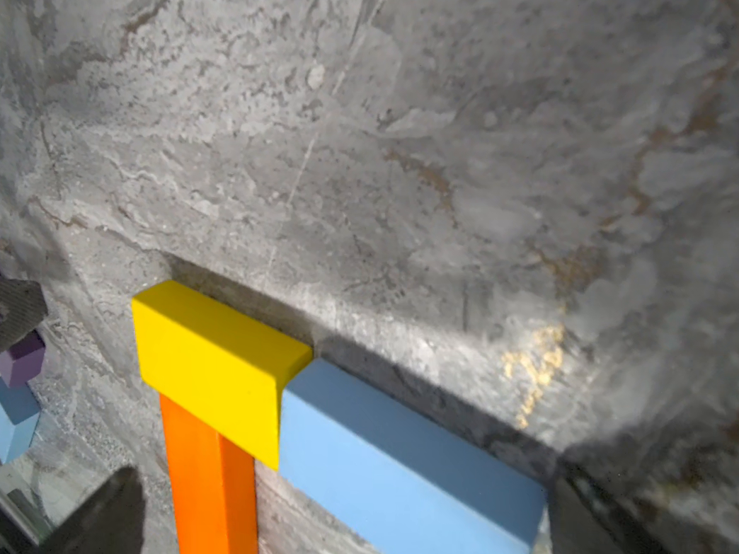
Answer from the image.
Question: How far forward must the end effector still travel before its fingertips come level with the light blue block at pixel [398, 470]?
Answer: ~0.2in

